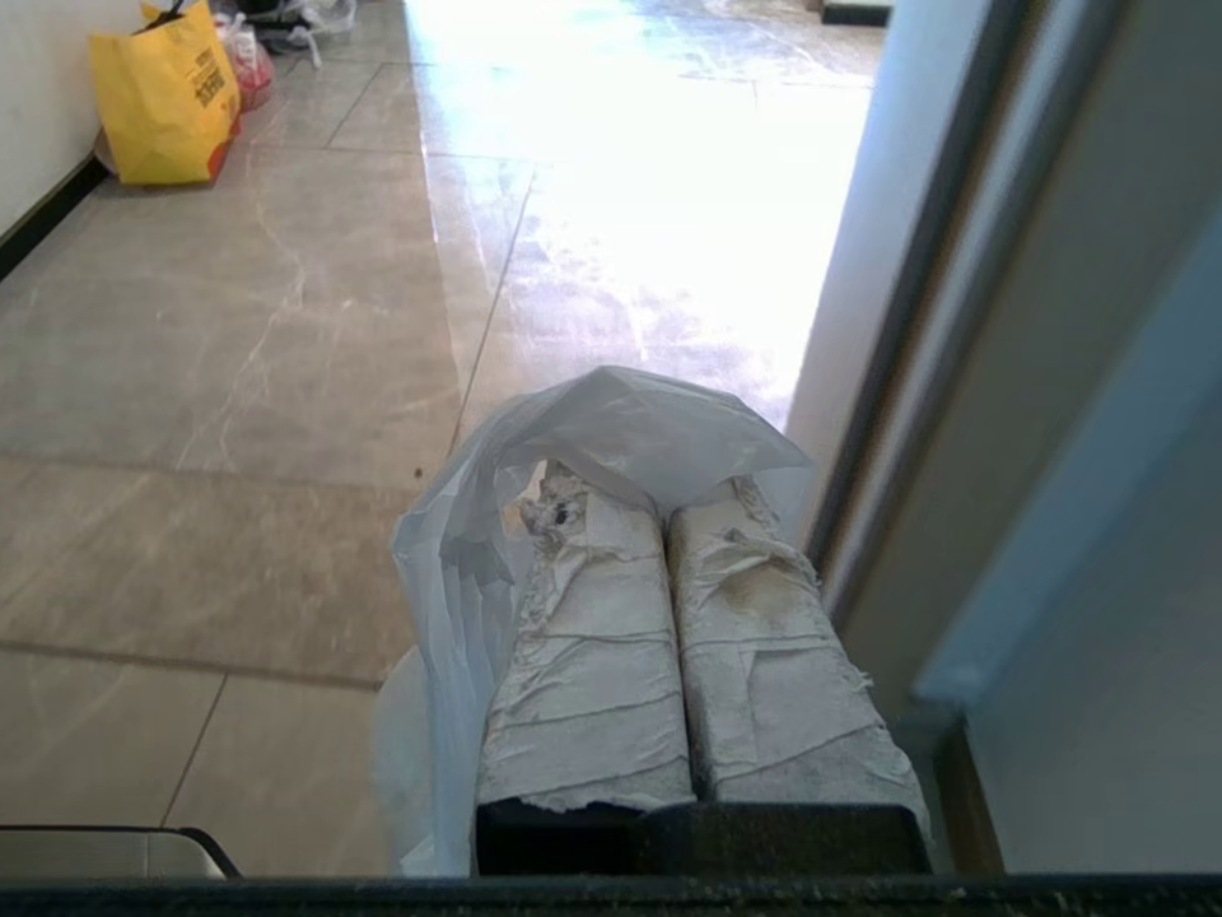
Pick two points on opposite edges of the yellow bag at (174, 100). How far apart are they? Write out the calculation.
True size ≈ 25.0 cm
Edge pixels: (102, 122), (235, 82)
Size in pixels = √((235 - 102)² + (122 - 82)²) = 139 px
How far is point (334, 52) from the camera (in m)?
1.88
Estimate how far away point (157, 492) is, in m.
0.98
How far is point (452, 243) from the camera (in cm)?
134.7
